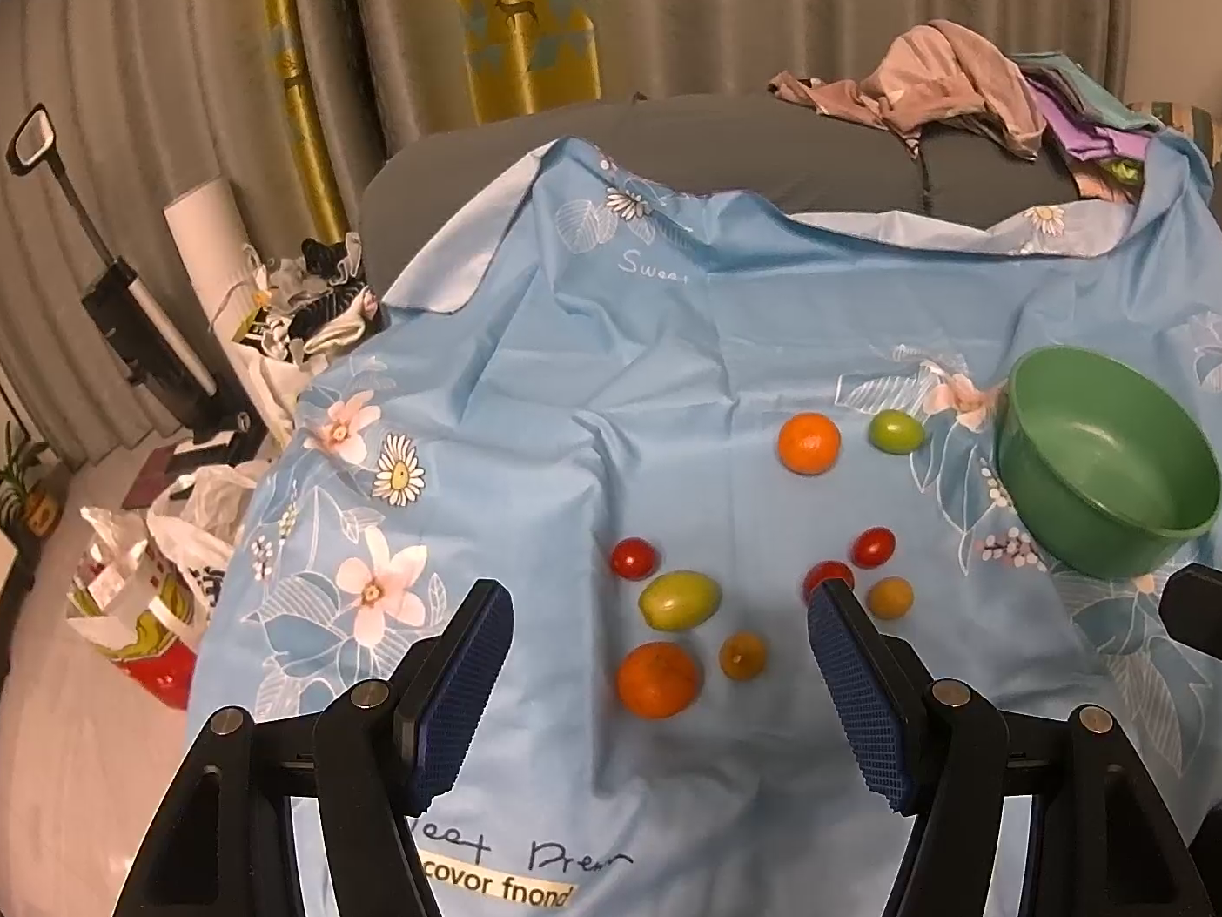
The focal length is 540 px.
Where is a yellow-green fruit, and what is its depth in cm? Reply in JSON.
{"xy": [679, 598], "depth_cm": 29.6}
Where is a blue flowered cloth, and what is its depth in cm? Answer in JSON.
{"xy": [597, 355], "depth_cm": 51.1}
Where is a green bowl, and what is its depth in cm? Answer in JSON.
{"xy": [1110, 473], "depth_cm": 34.8}
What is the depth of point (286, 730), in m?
0.063
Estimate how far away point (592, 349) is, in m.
0.519
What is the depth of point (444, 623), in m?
0.318
